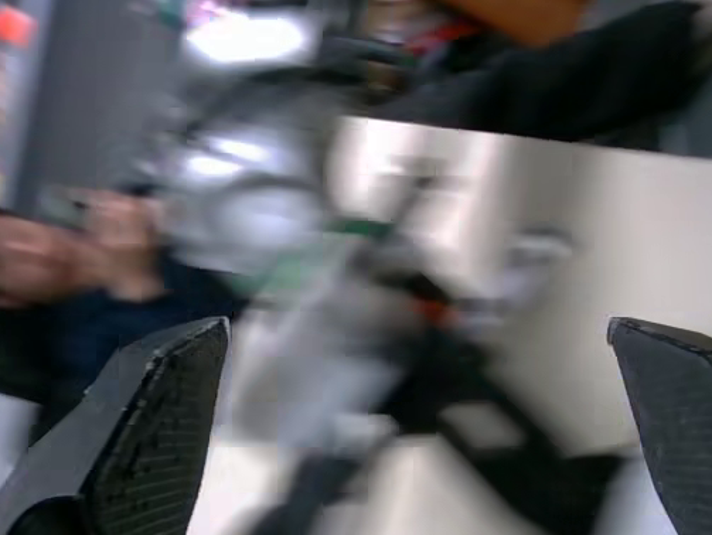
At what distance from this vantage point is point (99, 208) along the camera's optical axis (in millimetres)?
901

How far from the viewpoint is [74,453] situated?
59 millimetres

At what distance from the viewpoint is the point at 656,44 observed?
0.854 m

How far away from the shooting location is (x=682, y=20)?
861 mm

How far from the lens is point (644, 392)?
89 millimetres

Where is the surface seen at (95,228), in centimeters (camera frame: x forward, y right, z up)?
(90.5, -41.9, 6.2)

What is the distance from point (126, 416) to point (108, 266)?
3.116 feet

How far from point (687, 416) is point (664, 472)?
1.3 centimetres

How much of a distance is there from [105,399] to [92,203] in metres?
0.927

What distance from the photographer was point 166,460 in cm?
7.0

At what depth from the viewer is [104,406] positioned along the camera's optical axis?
6.5 cm

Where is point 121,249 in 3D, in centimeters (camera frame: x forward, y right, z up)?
(92.2, -38.6, 2.8)

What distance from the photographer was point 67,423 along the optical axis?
64mm

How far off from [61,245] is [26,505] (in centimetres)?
112.4

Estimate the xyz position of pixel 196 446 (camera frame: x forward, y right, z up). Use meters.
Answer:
(0.082, -0.024, -0.027)

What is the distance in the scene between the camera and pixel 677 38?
2.808 feet

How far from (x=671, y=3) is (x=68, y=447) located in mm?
1077
